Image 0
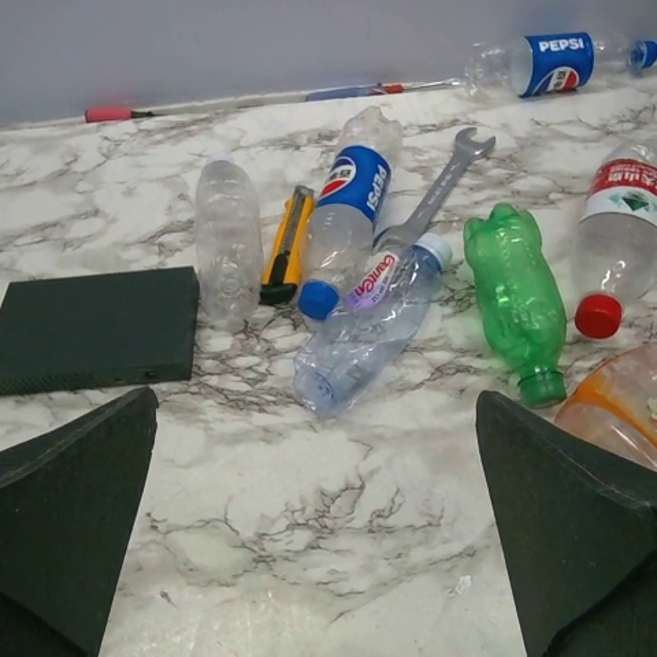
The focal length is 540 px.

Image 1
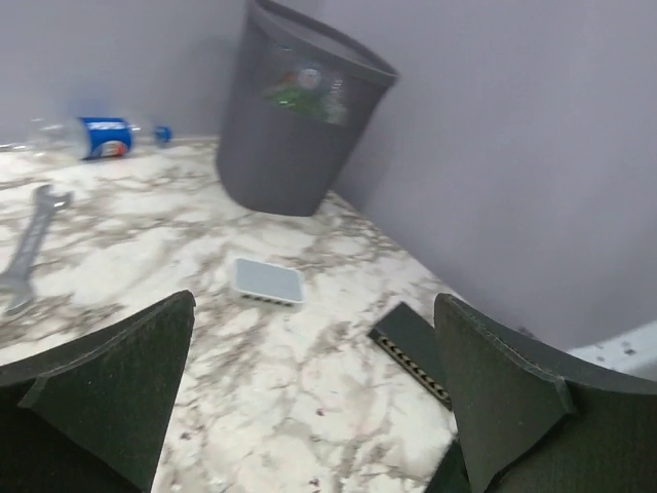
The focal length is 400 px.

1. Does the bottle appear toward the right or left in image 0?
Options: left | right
right
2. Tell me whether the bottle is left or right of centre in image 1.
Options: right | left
left
